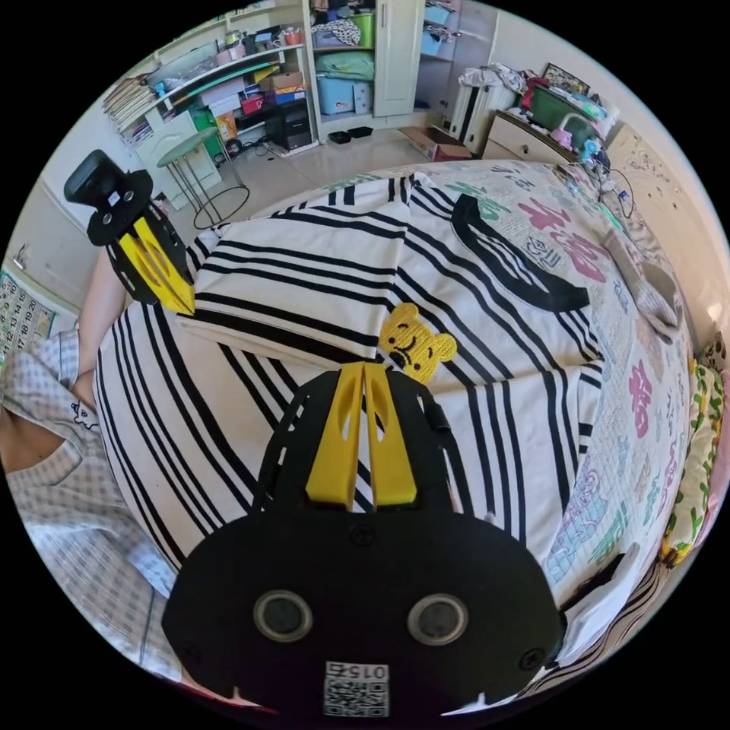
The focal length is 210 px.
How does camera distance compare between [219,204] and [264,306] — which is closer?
[264,306]

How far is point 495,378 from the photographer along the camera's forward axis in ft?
0.547

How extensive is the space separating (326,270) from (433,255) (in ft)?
0.365

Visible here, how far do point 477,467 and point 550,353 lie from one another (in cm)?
13.9

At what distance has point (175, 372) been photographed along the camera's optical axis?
171 millimetres

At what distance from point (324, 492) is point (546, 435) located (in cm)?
20.8

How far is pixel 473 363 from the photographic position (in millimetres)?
170

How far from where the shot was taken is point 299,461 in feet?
0.222

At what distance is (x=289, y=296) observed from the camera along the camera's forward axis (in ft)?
0.632

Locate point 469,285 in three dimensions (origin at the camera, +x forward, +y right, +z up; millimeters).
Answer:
(188, 105, 83)

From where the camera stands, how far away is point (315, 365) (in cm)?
17.9

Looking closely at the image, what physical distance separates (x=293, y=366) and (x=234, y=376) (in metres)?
0.059

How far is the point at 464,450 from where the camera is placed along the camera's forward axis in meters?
0.155

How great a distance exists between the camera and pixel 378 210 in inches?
8.63

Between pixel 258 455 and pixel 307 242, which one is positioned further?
pixel 307 242

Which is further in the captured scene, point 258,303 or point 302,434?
point 258,303

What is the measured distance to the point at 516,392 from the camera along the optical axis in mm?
162

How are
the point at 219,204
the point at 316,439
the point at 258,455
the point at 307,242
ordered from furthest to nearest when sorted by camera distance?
the point at 219,204 → the point at 307,242 → the point at 258,455 → the point at 316,439

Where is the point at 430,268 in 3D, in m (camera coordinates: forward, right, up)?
(0.196, 0.068, 0.102)

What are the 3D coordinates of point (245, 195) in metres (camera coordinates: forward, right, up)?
(0.853, -0.654, 0.969)

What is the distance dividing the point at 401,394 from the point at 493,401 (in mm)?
116

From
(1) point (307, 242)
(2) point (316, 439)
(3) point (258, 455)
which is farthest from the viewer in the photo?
(1) point (307, 242)

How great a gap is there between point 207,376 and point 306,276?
0.454ft
